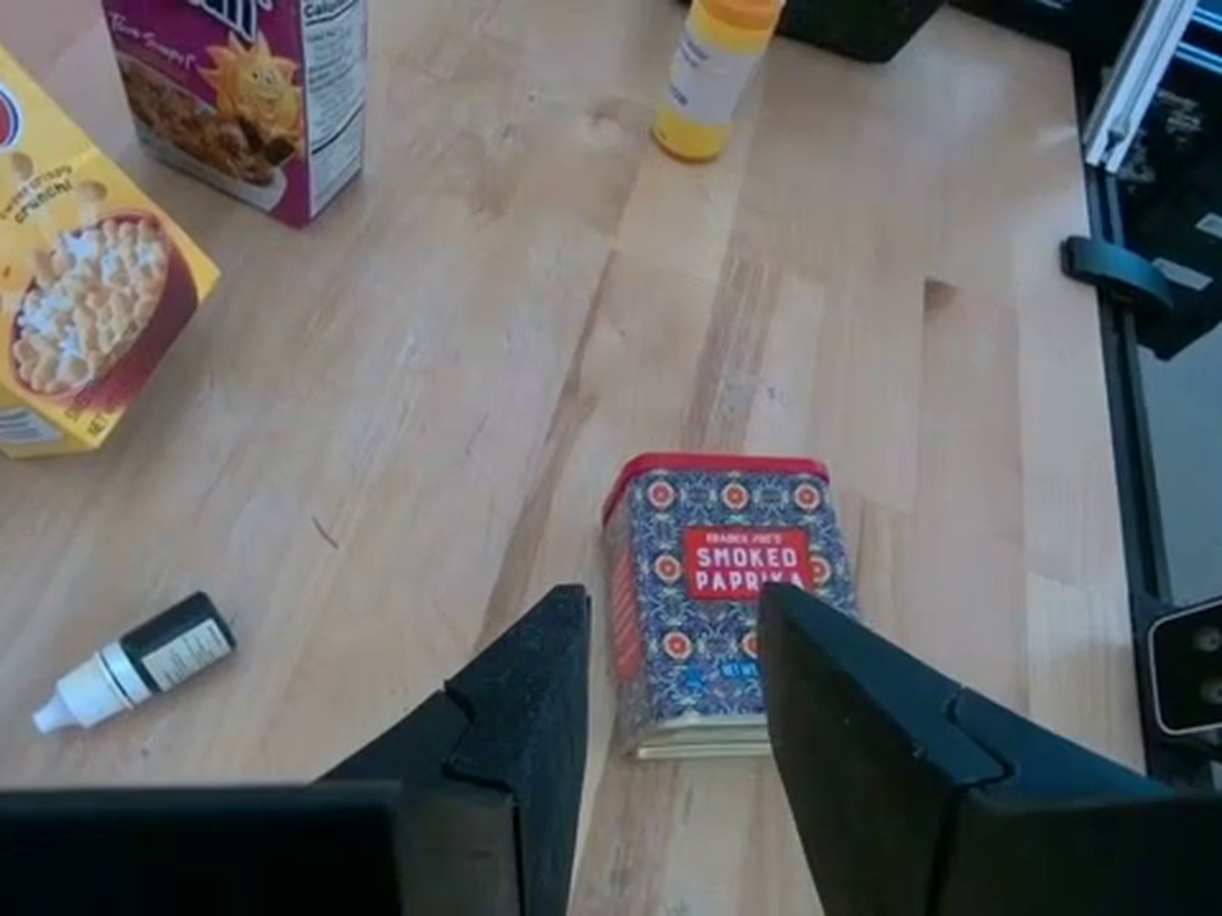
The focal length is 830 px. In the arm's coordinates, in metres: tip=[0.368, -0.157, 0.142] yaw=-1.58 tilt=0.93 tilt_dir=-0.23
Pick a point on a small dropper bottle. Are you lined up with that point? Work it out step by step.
Small dropper bottle: pixel (146, 662)
Where the gripper would land if it went straight down: (484, 799)
Gap right in the picture ≈ -0.092 m
Gap up in the picture ≈ 0.027 m
Picture right, in the arm's axes = (cos(yaw), sin(yaw)) = (cos(-1.58), sin(-1.58)) = (-0.009, -1.000)
Picture up, in the arm's axes = (-sin(yaw), cos(yaw)) = (1.000, -0.009)
Move = gap right × picture right + gap up × picture up = -0.092 × (-0.009, -1.000) + 0.027 × (1.000, -0.009) = (0.028, 0.092) m
Target = tip + move = (0.368, -0.157) + (0.028, 0.092) = (0.396, -0.065) m
Length of the move = √(0.028² + 0.092²) = 0.096 m
Lined up (within 0.02 m)? 0.096 ≥ 0.02, so no
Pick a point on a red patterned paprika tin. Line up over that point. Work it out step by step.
Red patterned paprika tin: pixel (725, 600)
Where the gripper would land if it went straight down: (484, 799)
Gap right in the picture ≈ 0.057 m
Gap up in the picture ≈ 0.048 m
Picture right, in the arm's axes = (cos(yaw), sin(yaw)) = (cos(-1.58), sin(-1.58)) = (-0.009, -1.000)
Picture up, in the arm's axes = (-sin(yaw), cos(yaw)) = (1.000, -0.009)
Move = gap right × picture right + gap up × picture up = 0.057 × (-0.009, -1.000) + 0.048 × (1.000, -0.009) = (0.047, -0.057) m
Target = tip + move = (0.368, -0.157) + (0.047, -0.057) = (0.415, -0.214) m
Length of the move = √(0.047² + (-0.057)²) = 0.074 m
Lined up before the move (within 0.02 m)? 0.074 ≥ 0.02, so no
